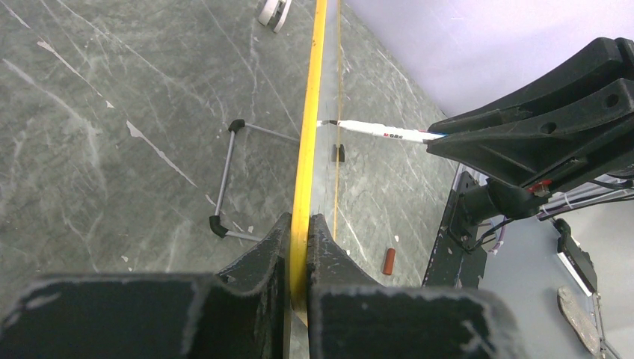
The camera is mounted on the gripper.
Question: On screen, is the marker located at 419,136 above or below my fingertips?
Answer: Above.

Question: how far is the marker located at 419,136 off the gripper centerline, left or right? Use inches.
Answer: Right by 3.4 in.

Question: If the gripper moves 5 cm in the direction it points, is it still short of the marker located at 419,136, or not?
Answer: Yes.

